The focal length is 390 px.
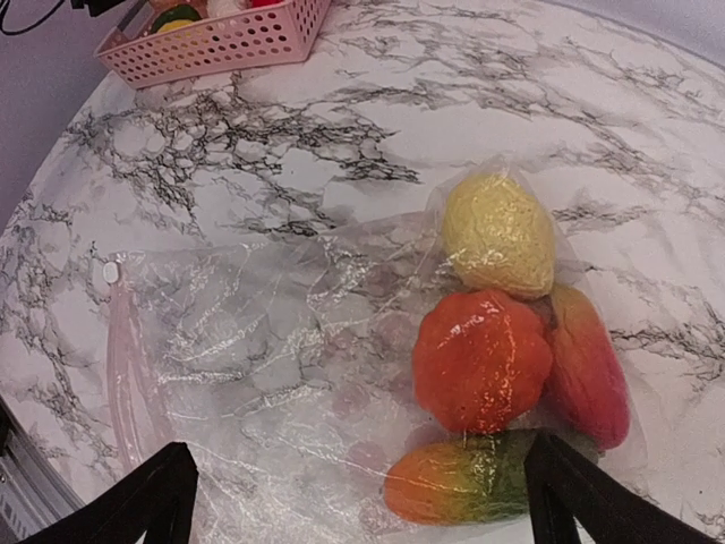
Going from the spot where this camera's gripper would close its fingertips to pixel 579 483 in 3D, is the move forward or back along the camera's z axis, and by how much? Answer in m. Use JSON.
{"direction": "back", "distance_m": 0.027}

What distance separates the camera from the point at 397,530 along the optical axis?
0.213m

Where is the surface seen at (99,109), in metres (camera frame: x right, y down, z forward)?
(-0.375, -0.235, 0.457)

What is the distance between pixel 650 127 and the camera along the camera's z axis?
0.279m

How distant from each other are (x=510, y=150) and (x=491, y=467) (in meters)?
0.244

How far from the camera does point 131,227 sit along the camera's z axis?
34.9cm

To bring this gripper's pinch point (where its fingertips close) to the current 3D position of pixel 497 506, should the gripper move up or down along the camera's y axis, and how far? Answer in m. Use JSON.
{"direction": "down", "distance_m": 0.066}

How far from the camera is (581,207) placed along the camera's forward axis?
0.267m

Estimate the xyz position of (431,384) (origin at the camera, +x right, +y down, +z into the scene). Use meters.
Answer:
(0.040, 0.061, 0.196)

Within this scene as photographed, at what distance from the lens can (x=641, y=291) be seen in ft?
0.769

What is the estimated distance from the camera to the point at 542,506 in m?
0.082

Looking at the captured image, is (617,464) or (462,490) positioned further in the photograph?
(617,464)

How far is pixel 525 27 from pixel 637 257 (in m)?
0.284

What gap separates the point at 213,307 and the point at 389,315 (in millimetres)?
139

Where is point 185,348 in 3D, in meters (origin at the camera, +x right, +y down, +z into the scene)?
(-0.135, 0.063, 0.288)

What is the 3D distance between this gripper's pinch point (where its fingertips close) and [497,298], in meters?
0.132

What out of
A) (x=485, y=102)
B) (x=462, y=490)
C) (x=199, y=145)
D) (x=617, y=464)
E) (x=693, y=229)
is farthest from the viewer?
(x=199, y=145)

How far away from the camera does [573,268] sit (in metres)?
0.252

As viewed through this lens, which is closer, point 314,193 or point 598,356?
point 598,356

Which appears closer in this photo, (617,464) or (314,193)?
(617,464)

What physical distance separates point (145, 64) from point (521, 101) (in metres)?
0.435

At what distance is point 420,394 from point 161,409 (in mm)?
206

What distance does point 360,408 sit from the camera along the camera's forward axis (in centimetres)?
24.8

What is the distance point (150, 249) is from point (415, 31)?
36.0cm

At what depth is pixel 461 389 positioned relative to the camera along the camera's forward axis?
0.183 meters

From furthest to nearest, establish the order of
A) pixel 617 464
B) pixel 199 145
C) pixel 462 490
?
pixel 199 145 → pixel 617 464 → pixel 462 490

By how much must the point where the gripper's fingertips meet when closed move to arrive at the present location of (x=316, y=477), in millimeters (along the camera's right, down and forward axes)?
(-27, 88, 141)
